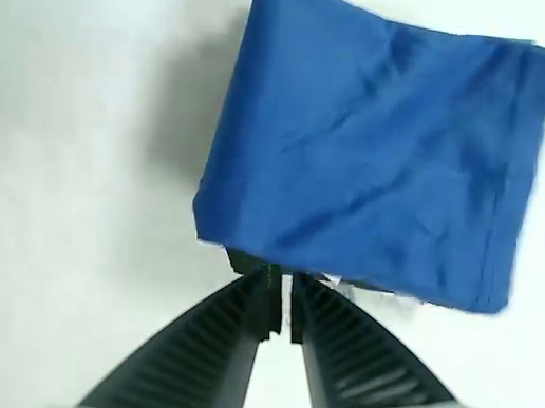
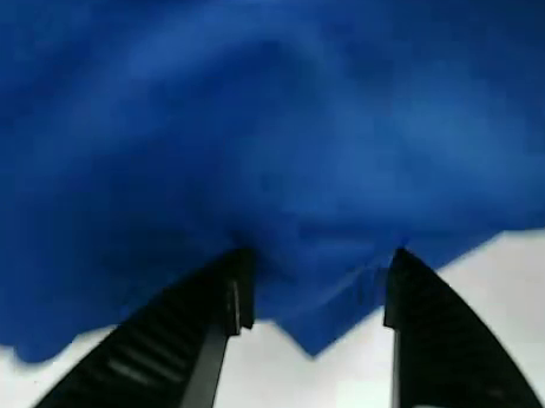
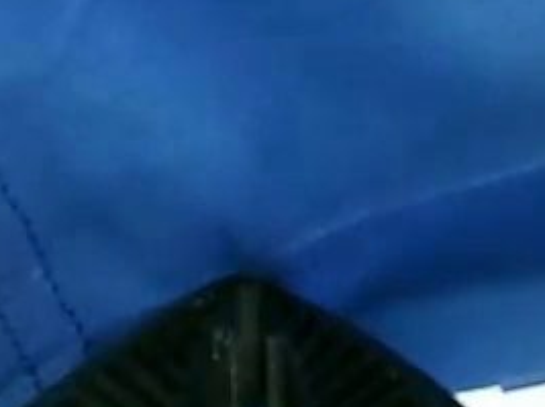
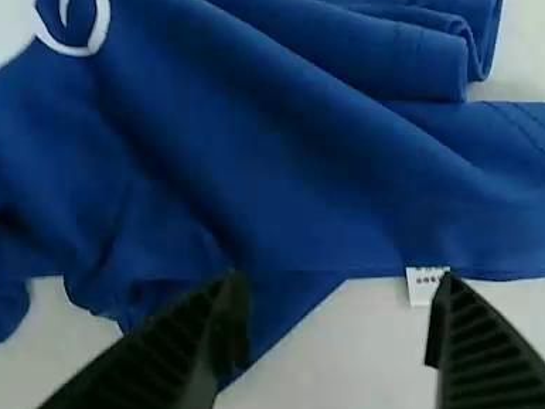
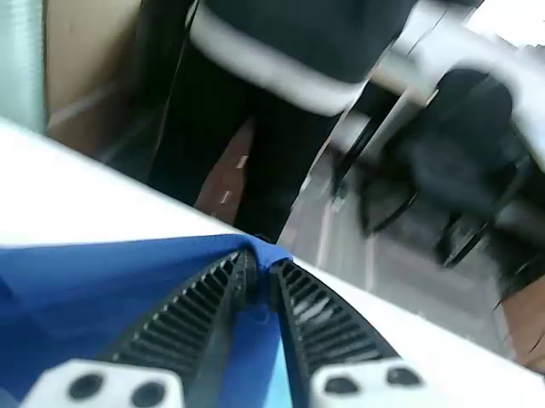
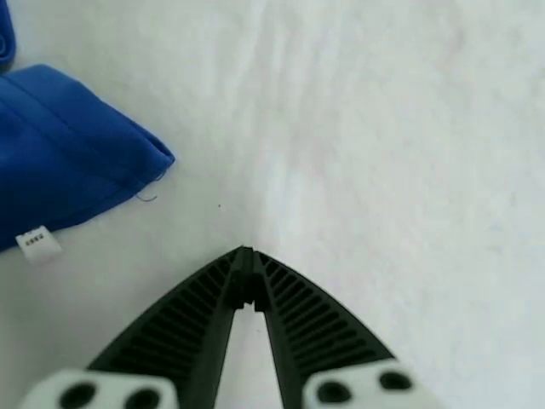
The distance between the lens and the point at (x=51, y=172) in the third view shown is 11.5 centimeters.
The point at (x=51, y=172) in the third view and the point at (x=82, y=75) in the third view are 1.3 centimeters apart.
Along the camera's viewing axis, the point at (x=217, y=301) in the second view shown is 11.3 centimeters out.
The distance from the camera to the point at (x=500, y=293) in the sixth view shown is 12.8 centimeters.
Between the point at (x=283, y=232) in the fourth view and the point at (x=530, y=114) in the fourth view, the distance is 7.6 centimeters.
